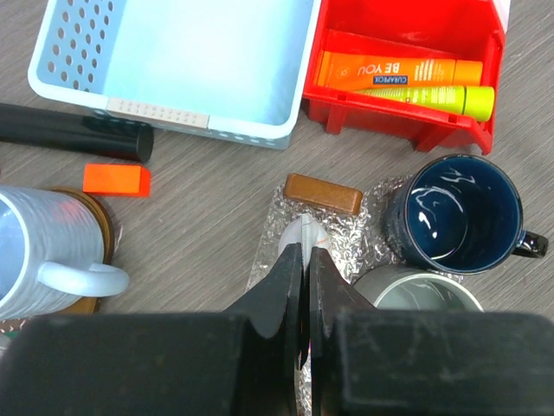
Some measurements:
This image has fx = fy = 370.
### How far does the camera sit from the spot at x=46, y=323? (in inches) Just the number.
1.4

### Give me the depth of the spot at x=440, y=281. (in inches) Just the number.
10.3

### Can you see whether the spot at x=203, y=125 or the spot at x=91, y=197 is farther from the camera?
spot at x=91, y=197

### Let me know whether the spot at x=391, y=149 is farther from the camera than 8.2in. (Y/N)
Y

